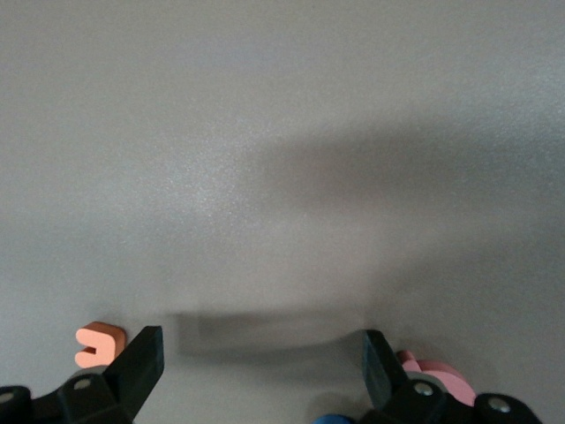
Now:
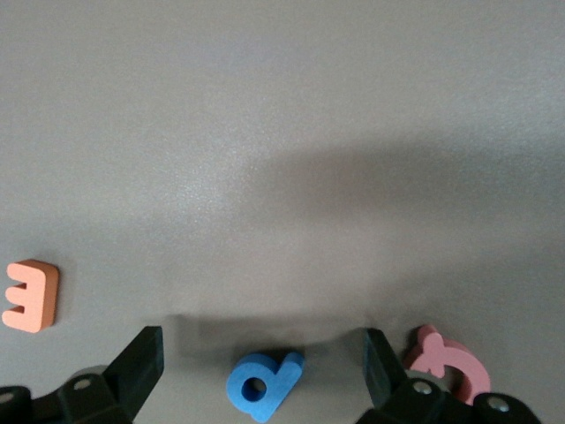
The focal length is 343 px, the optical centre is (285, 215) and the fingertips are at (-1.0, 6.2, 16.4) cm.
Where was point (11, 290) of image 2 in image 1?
[81, 354]
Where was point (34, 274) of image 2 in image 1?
[103, 339]
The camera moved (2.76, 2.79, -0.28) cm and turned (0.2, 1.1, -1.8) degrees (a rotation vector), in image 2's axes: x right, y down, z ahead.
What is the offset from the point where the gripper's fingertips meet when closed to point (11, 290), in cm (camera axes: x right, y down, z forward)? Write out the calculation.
Same point in image 1: (81, 354)
Lens distortion: small
Corrected for the turn = (81, 354) rotated by (-0.2, -1.1, 1.8) degrees = (67, 350)
Disparity in y = 350 - 290 = 60 px
Pixels from centre = 350 - 215 = 135 px
Depth = (focal length * move down - pixels from centre * move ahead) / disparity = (343 * 2.79 - 135 * (-0.28)) / 60 = (956.97 - (-37.8)) / 60 = 994.77 / 60 = 16.6 cm
Right of the camera = (x - centre x) * depth / focal length = (11 - 285) * 16.6 / 343 = -13.3 cm
Down from the camera = (y - centre y) * depth / focal length = (290 - 215) * 16.6 / 343 = 3.6 cm
From the fingertips = (right, down, depth) - fingertips = (-13.3, 3.6, 16.6) - (-1.0, 6.2, 16.4) = (-12.3, -2.6, 0.2) cm
Is that point where the fingertips would close? no
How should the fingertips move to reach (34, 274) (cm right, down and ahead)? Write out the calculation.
Same point in image 1: (103, 339)
Lens distortion: small
Corrected for the turn = (103, 339) rotated by (-0.2, -1.1, 1.8) degrees = (90, 336)
Disparity in y = 336 - 274 = 62 px
Pixels from centre = 336 - 215 = 121 px
Depth = (focal length * move down - pixels from centre * move ahead) / disparity = (343 * 2.79 - 121 * (-0.28)) / 62 = (956.97 - (-33.88)) / 62 = 990.85 / 62 = 16.0 cm
Right of the camera = (x - centre x) * depth / focal length = (34 - 285) * 16.0 / 343 = -11.7 cm
Down from the camera = (y - centre y) * depth / focal length = (274 - 215) * 16.0 / 343 = 2.8 cm
From the fingertips = (right, down, depth) - fingertips = (-11.7, 2.8, 16.0) - (-1.0, 6.2, 16.4) = (-10.7, -3.4, -0.4) cm
Is that point where the fingertips would close? no
